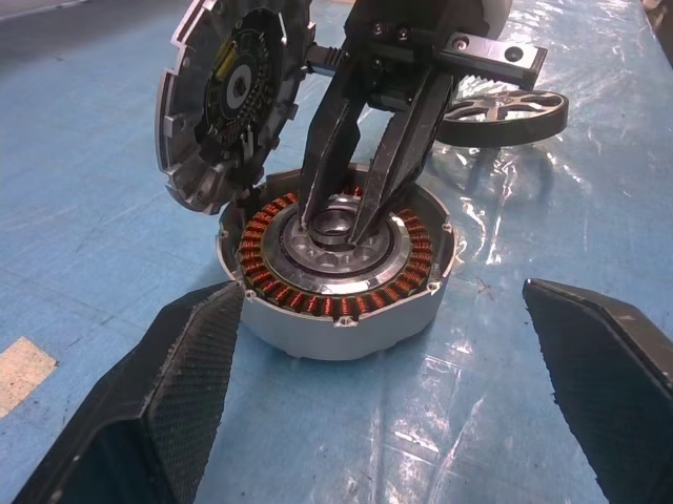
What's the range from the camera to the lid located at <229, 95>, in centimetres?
Roughly 14.1 centimetres from the viewpoint.

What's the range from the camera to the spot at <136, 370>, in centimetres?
Roughly 6.5 centimetres from the viewpoint.

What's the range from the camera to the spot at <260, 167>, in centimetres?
Roughly 17.5 centimetres from the viewpoint.

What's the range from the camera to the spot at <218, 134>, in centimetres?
Roughly 14.5 centimetres from the viewpoint.

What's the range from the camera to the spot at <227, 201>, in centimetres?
Roughly 16.4 centimetres from the viewpoint.

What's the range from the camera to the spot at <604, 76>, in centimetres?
Roughly 37.9 centimetres from the viewpoint.

